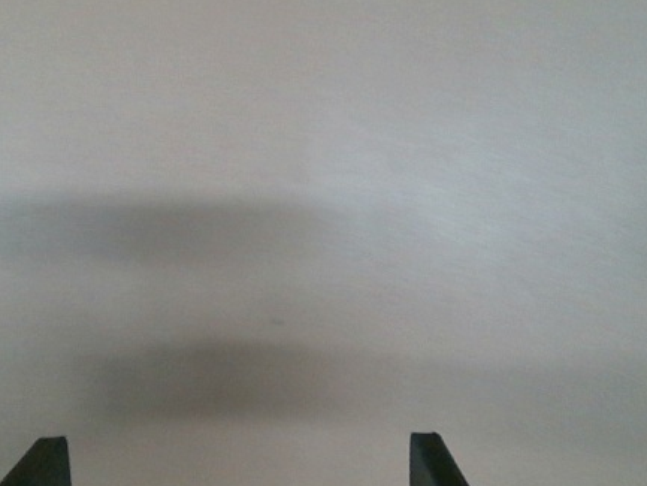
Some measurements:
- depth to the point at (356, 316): 0.277 m.
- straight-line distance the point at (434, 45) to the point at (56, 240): 0.203 m.
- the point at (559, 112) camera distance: 0.273 m.
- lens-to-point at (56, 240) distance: 0.273 m.
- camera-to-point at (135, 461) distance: 0.278 m.
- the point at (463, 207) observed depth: 0.275 m.
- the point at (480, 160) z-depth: 0.274 m.
